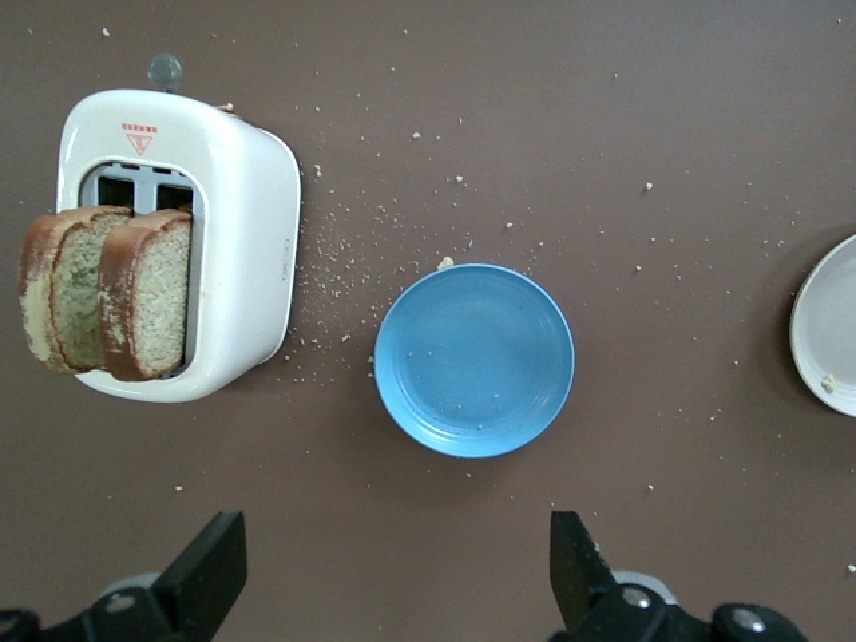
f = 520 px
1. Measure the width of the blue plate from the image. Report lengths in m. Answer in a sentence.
It's about 0.197m across.
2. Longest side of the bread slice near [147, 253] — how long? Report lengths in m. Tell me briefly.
0.104m, roughly.
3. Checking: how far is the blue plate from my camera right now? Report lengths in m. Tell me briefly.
Depth: 0.529m.
